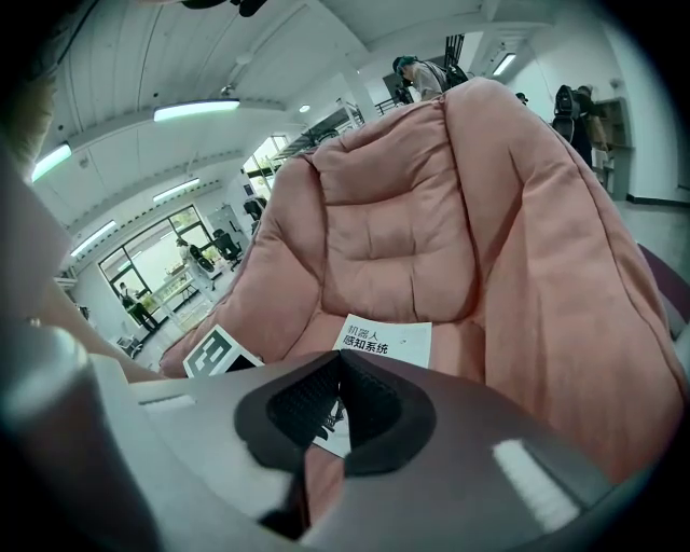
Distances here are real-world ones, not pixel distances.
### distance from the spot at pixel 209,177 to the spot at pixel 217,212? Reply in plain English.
Estimated: 41.6 inches.

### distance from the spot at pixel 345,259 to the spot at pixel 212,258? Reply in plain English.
Estimated: 215.1 inches.

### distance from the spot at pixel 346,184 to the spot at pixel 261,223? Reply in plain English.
Estimated: 9.6 inches.

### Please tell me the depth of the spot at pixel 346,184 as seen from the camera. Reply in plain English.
Approximately 14.6 inches.

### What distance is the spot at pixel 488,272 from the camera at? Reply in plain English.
Roughly 8.3 inches from the viewpoint.

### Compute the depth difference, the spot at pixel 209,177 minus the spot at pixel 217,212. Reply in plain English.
Looks like -26.6 inches.

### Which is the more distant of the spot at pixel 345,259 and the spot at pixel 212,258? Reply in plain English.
It would be the spot at pixel 212,258.

